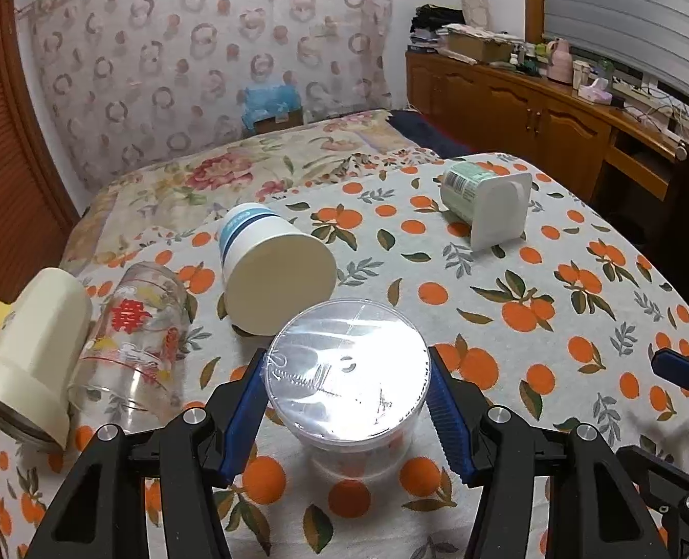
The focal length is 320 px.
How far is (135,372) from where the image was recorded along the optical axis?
13.1 cm

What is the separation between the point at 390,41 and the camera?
166.3 cm

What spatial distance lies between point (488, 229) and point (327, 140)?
3.429 feet

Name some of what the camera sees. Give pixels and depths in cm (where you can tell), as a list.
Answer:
- cream bottle (31, 357)
- white square-based container (487, 204): 21.7 cm
- wooden cabinet (528, 112): 109.7 cm
- orange-print tablecloth (528, 296): 20.3 cm
- printed glass (139, 342)
- clear plastic cup (346, 377)

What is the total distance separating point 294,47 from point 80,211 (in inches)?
71.78

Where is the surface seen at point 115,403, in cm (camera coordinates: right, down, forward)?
(-15.9, 8.7, 16.3)

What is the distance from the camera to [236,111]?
1.697m

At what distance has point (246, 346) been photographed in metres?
0.198

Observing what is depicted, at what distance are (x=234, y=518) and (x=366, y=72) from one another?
2199 mm

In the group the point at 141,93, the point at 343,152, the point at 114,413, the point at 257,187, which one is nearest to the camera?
the point at 114,413

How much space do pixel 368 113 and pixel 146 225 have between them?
1.072m

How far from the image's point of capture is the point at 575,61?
908mm

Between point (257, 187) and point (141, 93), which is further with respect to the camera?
point (141, 93)

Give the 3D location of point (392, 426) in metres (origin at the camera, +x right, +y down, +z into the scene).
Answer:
(0.014, 0.042, 0.083)

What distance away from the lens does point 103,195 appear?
0.969 m

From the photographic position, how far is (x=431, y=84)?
5.546 feet

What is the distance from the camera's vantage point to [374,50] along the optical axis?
1640 mm

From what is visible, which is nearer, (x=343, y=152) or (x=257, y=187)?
(x=257, y=187)
